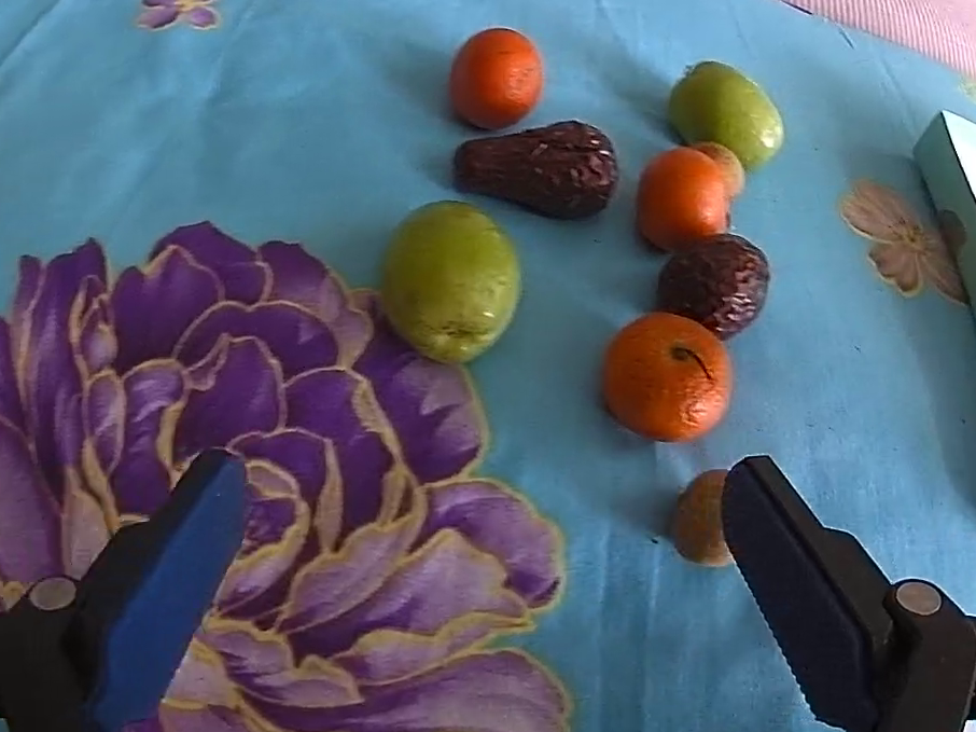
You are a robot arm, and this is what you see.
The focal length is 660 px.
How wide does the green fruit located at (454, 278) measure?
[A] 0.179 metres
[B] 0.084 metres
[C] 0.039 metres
C
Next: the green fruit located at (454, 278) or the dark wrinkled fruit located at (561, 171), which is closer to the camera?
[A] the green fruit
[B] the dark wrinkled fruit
A
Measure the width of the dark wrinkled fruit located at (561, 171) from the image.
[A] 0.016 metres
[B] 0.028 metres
B
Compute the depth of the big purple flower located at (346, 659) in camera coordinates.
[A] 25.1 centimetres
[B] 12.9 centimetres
B
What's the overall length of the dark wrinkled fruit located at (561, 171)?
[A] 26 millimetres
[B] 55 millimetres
B
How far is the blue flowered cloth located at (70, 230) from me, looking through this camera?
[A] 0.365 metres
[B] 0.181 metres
B
